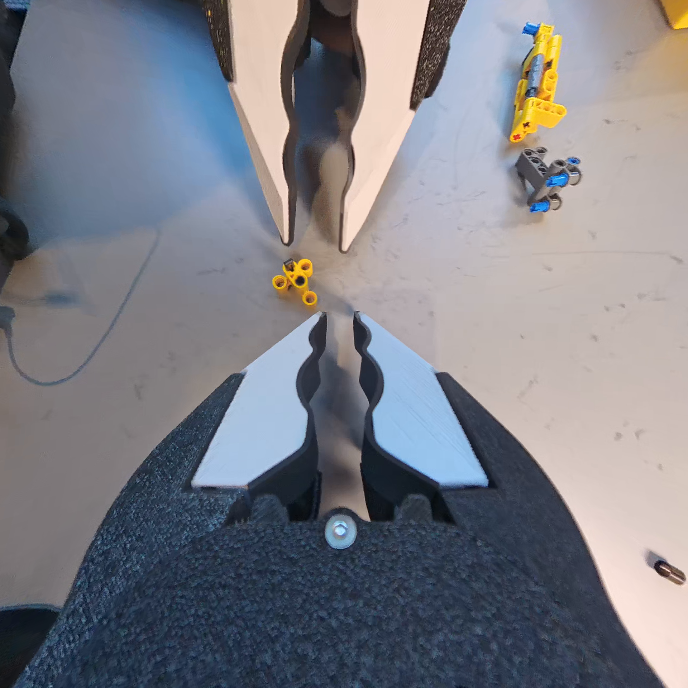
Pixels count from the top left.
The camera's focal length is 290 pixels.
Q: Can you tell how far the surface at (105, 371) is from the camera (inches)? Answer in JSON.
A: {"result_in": 5.8}
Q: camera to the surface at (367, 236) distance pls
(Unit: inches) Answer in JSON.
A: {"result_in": 6.5}
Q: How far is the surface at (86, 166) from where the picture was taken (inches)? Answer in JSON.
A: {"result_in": 6.3}
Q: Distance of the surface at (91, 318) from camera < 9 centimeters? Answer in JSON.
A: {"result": false}
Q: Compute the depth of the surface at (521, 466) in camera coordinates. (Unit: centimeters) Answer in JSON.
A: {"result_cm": 6.7}
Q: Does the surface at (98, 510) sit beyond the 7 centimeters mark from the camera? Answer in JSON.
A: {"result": true}
